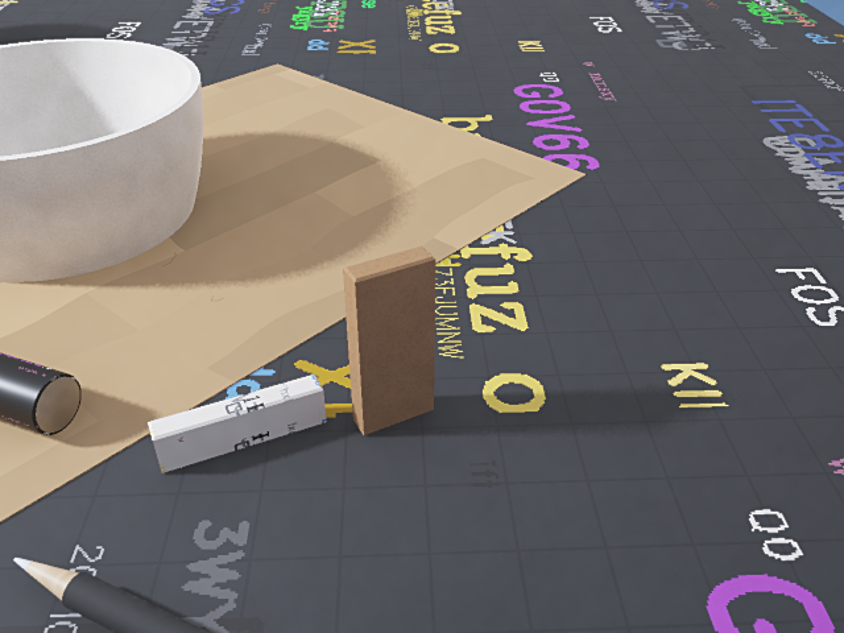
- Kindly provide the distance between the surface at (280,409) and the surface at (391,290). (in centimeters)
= 5.7
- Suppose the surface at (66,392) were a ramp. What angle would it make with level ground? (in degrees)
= 90
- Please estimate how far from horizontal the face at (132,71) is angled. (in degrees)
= 84
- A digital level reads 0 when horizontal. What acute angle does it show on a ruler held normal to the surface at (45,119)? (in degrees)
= 14
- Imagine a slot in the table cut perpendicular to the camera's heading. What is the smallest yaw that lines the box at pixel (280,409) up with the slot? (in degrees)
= 25
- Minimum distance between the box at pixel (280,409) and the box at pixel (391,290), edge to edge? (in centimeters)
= 0.9
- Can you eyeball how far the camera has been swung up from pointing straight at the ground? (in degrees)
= 54
